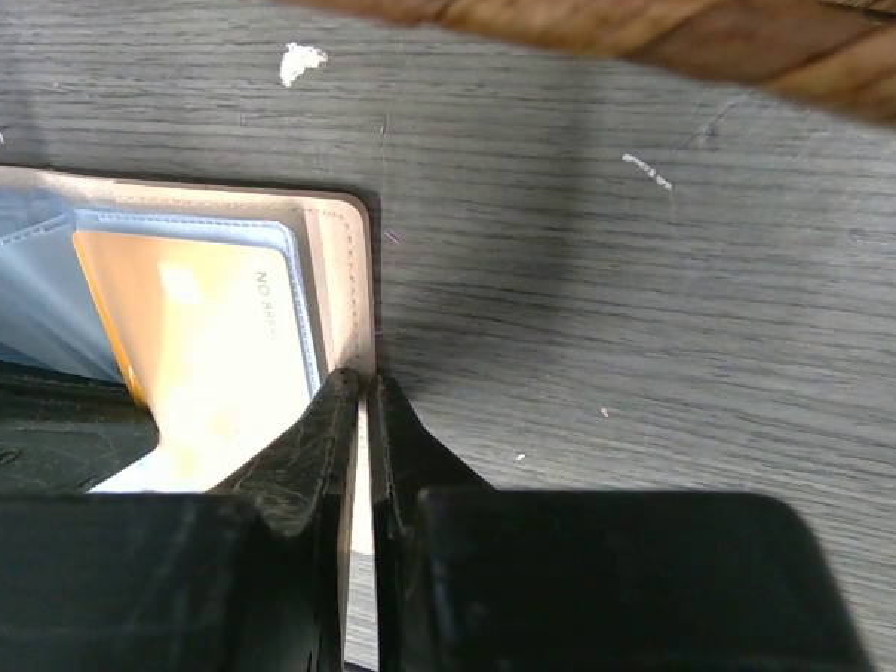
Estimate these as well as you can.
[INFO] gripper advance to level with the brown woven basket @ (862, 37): 0.6 centimetres.
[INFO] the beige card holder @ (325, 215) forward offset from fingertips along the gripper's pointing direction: 1.7 centimetres.
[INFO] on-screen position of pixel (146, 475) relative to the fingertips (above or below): Below.
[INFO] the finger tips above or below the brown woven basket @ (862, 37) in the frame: Below.
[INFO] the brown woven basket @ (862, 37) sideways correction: 7.2 centimetres right.
